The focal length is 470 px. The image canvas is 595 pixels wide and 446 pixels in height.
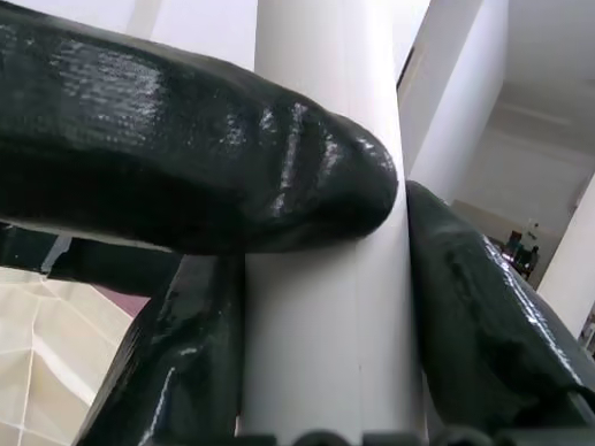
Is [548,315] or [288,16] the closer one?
[548,315]

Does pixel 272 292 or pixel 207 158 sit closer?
pixel 207 158

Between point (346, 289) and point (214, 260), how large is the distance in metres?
0.02

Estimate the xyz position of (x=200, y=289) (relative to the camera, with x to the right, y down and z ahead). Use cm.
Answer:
(-1.4, 1.0, 6.9)

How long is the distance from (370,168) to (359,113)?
0.080 feet

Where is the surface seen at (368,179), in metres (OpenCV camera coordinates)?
(0.010, -0.006, 0.065)

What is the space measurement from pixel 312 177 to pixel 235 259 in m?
0.02

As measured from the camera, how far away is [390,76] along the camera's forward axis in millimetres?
96

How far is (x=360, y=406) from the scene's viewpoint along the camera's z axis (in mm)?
71

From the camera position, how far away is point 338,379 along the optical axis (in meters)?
0.07

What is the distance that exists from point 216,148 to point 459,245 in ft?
0.13

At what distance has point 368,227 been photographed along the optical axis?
2.68 inches

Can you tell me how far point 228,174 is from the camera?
2.18 inches

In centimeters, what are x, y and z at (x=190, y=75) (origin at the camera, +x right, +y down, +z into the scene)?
(-1.3, -1.8, 5.4)

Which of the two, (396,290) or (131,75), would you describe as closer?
(131,75)

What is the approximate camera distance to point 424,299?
74mm

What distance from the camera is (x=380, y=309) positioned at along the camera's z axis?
7.4 cm

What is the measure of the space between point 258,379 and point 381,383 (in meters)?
0.02

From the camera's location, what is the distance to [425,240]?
7.6 cm

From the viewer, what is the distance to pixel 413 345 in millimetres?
75
